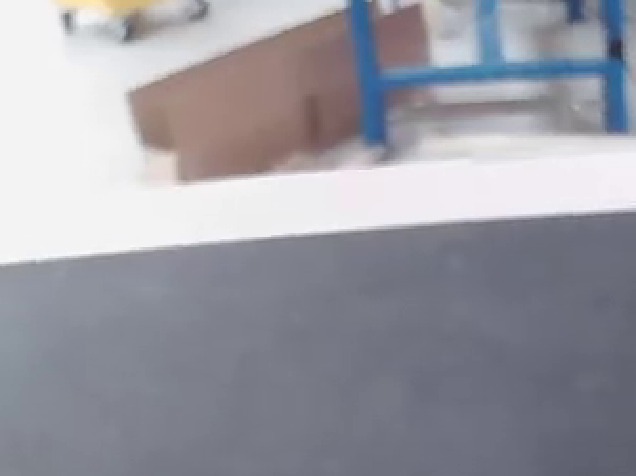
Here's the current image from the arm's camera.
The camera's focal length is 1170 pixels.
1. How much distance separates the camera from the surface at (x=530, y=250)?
Maybe 90.5 centimetres.
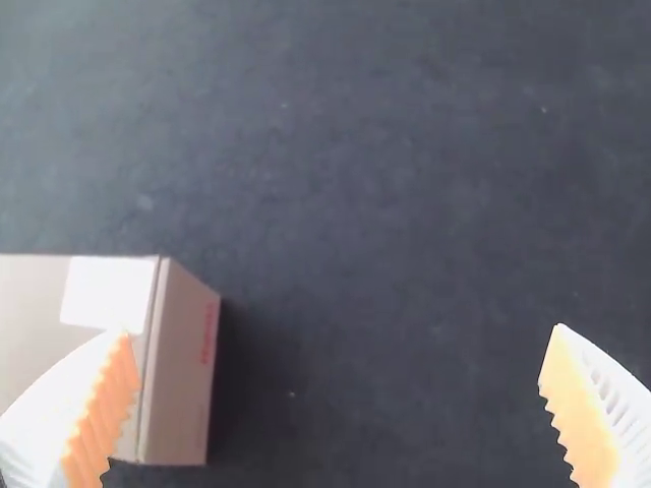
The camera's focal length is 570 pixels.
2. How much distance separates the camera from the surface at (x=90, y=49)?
Maybe 55.4 centimetres.
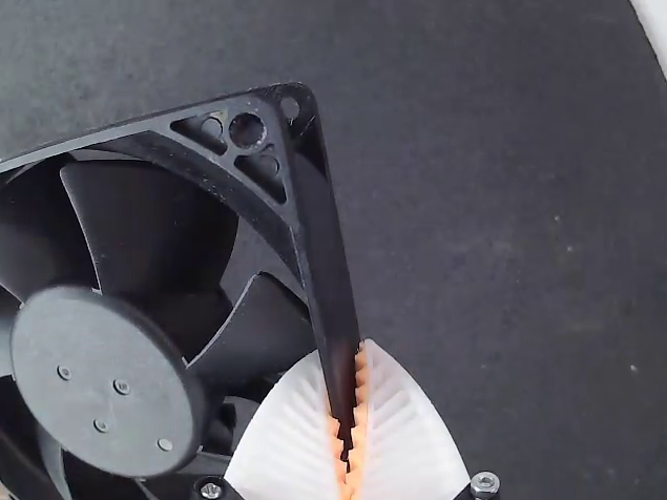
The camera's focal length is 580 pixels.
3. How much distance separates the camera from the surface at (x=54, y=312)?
Maybe 13.1 centimetres.
